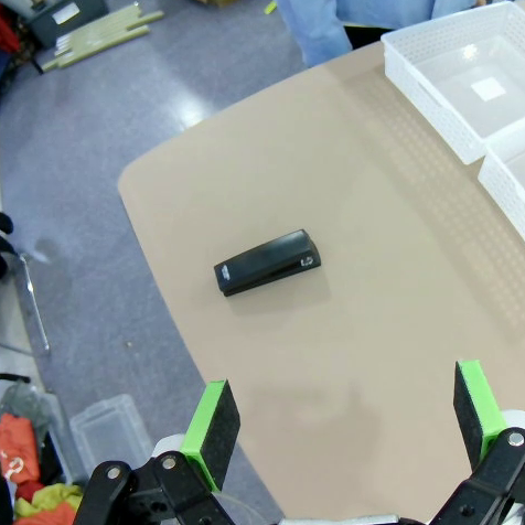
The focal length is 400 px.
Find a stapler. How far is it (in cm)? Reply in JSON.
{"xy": [268, 264], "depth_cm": 43.0}
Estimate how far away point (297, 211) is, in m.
0.495
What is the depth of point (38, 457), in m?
1.053
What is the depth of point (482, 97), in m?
0.538
